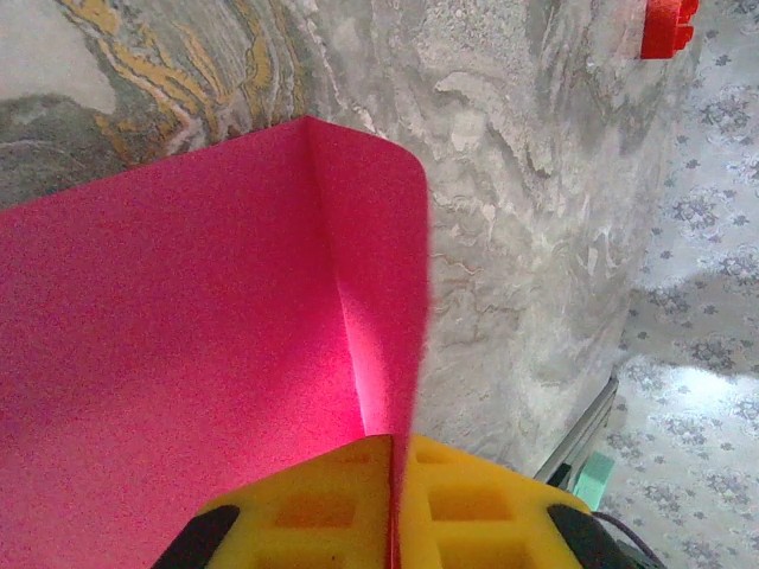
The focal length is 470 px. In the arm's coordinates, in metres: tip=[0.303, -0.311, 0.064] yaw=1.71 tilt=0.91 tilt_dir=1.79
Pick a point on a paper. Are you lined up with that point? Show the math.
Paper: at (202, 356)
Where the gripper would land, going straight down: (257, 384)
Gap right in the image ≈ -0.013 m
Gap up in the image ≈ 0.014 m
Image right, in the arm's axes = (cos(yaw), sin(yaw)) = (cos(1.71), sin(1.71)) = (-0.139, 0.990)
Image up, in the arm's axes = (-sin(yaw), cos(yaw)) = (-0.990, -0.139)
Move = gap right * image right + gap up * image up = -0.013 * (-0.139, 0.990) + 0.014 * (-0.990, -0.139) = (-0.012, -0.015) m
Goal = tip + move = (0.303, -0.311) + (-0.012, -0.015) = (0.291, -0.326) m
Distance to move = sqrt((-0.012)^2 + (-0.015)^2) = 0.019 m
Lined up (within 0.02 m)? 0.019 < 0.02, so yes
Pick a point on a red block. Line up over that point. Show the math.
Red block: at (664, 26)
Where the gripper would land, going straight down: (257, 384)
Gap right in the image ≈ 0.316 m
Gap up in the image ≈ 0.109 m
Image right, in the arm's axes = (cos(yaw), sin(yaw)) = (cos(1.71), sin(1.71)) = (-0.139, 0.990)
Image up, in the arm's axes = (-sin(yaw), cos(yaw)) = (-0.990, -0.139)
Move = gap right * image right + gap up * image up = 0.316 * (-0.139, 0.990) + 0.109 * (-0.990, -0.139) = (-0.152, 0.298) m
Goal = tip + move = (0.303, -0.311) + (-0.152, 0.298) = (0.151, -0.013) m
Distance to move = sqrt((-0.152)^2 + 0.298^2) = 0.335 m
Already lined up (within 0.02 m)? 0.335 >= 0.02, so no
